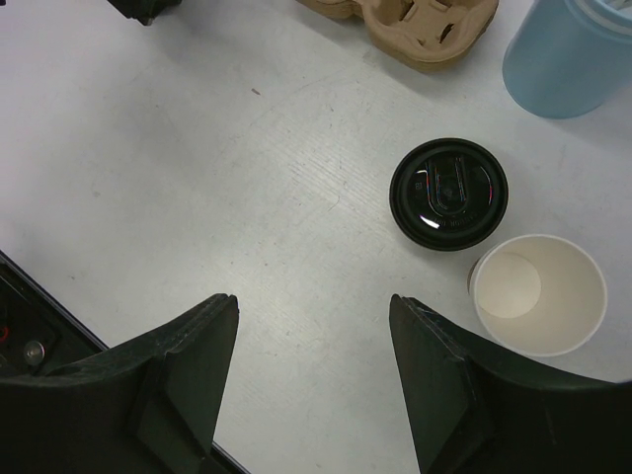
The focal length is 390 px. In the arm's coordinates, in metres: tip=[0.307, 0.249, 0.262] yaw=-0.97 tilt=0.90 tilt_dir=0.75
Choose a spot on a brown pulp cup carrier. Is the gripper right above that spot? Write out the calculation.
Brown pulp cup carrier: at (427, 35)
Where the gripper would land: (356, 258)
Error right in the image ≈ 0.069 m
Error up in the image ≈ 0.219 m
Image right, in the arm's axes = (cos(yaw), sin(yaw)) = (cos(-0.97), sin(-0.97)) = (0.565, -0.825)
Image up, in the arm's axes = (-sin(yaw), cos(yaw)) = (0.825, 0.565)
Move = error right × image right + error up × image up = 0.069 × (0.565, -0.825) + 0.219 × (0.825, 0.565) = (0.220, 0.067) m
Goal = tip + move = (0.307, 0.249) + (0.220, 0.067) = (0.527, 0.316) m
Length of the move = √(0.220² + 0.067²) = 0.230 m
Lined up (within 0.02 m)? 0.230 ≥ 0.02, so no
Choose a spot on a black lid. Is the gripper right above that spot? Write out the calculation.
Black lid: at (448, 185)
Where the gripper would land: (356, 258)
Error right in the image ≈ 0.076 m
Error up in the image ≈ 0.059 m
Image right, in the arm's axes = (cos(yaw), sin(yaw)) = (cos(-0.97), sin(-0.97)) = (0.565, -0.825)
Image up, in the arm's axes = (-sin(yaw), cos(yaw)) = (0.825, 0.565)
Move = error right × image right + error up × image up = 0.076 × (0.565, -0.825) + 0.059 × (0.825, 0.565) = (0.092, -0.029) m
Goal = tip + move = (0.307, 0.249) + (0.092, -0.029) = (0.399, 0.220) m
Length of the move = √(0.092² + (-0.029)²) = 0.096 m
Lined up (within 0.02 m)? 0.096 ≥ 0.02, so no
